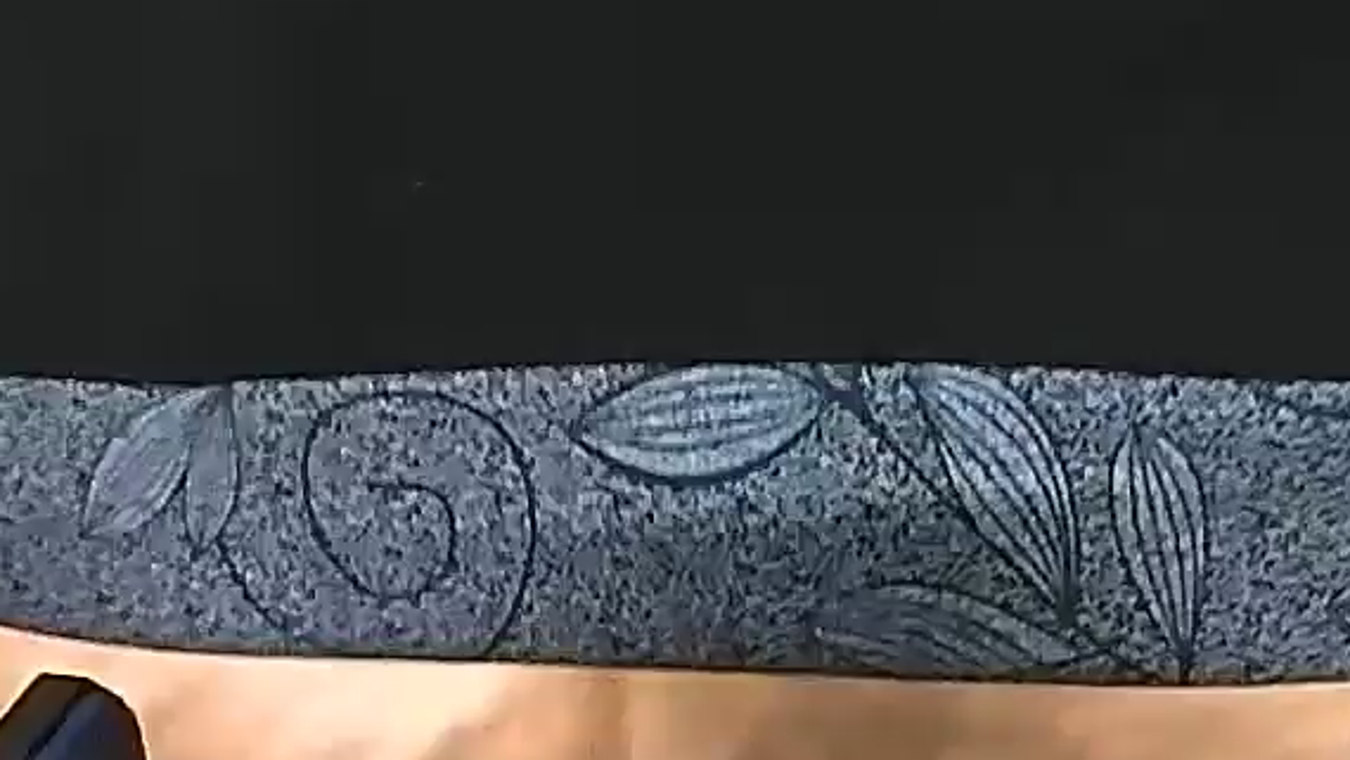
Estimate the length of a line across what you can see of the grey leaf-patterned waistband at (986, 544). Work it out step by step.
Physical span ≈ 5.6 cm
Endpoints: (985, 676), (989, 370)
Span in the image = sqrt((989 - 985)^2 + (676 - 370)^2) = 306 px
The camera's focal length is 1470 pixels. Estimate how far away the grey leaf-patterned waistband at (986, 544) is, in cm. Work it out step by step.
Distance = focal length * physical span / span in the image = 1470 * 5.6 / 306 = 26.9 cm
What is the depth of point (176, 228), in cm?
28.0
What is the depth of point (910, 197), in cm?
25.7
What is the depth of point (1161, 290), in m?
0.25
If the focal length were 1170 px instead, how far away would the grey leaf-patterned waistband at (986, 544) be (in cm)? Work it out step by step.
Distance = focal length * physical span / span in the image = 1170 * 5.6 / 306 = 21.4 cm
